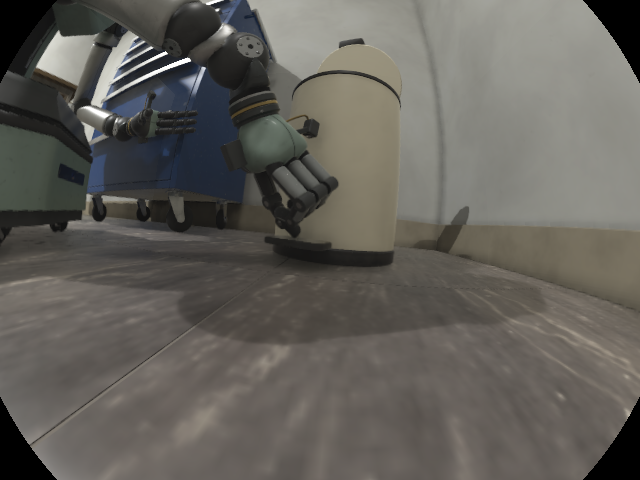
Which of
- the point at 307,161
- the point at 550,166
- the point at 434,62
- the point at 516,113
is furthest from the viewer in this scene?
the point at 434,62

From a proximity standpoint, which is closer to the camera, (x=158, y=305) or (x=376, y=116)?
(x=158, y=305)

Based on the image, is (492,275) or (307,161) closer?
(307,161)

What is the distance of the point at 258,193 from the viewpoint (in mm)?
933

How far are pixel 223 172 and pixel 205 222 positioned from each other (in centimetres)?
35.6

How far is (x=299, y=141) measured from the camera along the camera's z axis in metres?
0.222

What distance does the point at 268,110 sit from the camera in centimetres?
20.1

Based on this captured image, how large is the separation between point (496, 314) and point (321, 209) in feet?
0.875

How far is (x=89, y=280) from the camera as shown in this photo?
104 mm

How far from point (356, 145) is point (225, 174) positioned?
592mm

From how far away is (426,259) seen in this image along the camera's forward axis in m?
0.516

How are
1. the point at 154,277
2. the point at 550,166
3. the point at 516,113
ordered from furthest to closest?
1. the point at 516,113
2. the point at 550,166
3. the point at 154,277

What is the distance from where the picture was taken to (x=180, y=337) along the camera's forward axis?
0.084 meters

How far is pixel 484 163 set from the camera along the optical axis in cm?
54.0

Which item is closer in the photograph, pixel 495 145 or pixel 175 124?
pixel 175 124

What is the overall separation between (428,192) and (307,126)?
794 millimetres

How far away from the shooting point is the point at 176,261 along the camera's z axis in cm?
22.8

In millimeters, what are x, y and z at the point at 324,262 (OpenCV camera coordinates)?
(7, 34, 323)

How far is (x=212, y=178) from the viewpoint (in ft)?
2.108

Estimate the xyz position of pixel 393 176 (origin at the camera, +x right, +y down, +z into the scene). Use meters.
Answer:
(0.129, -0.111, 0.351)

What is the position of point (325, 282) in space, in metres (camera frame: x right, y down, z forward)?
(0.006, 0.046, 0.227)

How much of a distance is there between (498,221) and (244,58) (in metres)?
0.700

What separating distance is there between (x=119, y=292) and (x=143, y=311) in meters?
0.043
